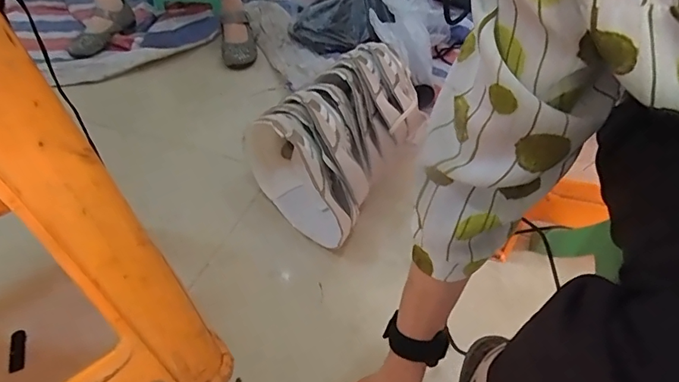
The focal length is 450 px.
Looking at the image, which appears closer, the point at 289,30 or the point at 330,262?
the point at 330,262

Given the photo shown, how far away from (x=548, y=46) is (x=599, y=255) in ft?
0.93

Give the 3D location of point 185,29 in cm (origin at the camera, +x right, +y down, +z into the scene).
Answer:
(-43.6, -45.6, 128.2)

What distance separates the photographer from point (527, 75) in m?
0.26

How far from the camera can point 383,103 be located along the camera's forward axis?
0.79 meters

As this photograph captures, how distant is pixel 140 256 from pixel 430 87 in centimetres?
74.3

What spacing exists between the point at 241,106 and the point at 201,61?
0.28 m

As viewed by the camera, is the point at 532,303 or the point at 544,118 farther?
the point at 532,303

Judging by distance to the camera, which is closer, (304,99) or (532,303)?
(532,303)

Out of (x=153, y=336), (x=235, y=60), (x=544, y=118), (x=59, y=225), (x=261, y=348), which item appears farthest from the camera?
(x=235, y=60)

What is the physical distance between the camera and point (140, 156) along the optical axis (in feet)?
3.20

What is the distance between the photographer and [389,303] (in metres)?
0.66

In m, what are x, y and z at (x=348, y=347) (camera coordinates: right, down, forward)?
(0.012, 0.208, 0.603)

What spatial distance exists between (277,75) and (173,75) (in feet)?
0.96

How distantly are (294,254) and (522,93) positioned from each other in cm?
51.0

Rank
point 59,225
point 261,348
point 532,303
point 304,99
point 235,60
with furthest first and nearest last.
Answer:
point 235,60 → point 304,99 → point 532,303 → point 261,348 → point 59,225

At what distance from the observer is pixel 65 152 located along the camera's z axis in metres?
0.33

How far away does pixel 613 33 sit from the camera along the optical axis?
19.9 centimetres

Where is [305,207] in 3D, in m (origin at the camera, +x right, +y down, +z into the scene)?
(-0.058, 0.029, 0.767)

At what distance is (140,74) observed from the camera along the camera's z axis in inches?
45.06

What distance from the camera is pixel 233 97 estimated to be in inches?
41.10

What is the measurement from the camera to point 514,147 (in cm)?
29.8

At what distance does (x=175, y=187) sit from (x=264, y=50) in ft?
1.66
